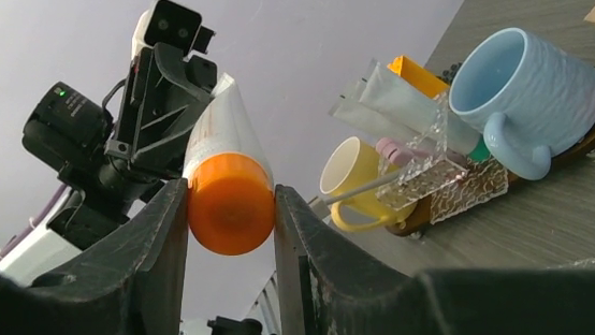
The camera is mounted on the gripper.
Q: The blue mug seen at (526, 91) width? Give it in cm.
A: Roughly 12.4 centimeters.
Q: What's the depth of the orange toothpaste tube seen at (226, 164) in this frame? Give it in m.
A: I'd say 0.140 meters.
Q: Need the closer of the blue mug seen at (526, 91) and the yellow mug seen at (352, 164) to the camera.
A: Closer: the blue mug
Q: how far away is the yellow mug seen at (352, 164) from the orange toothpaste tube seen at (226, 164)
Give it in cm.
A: Around 42.6 centimeters, point to point.
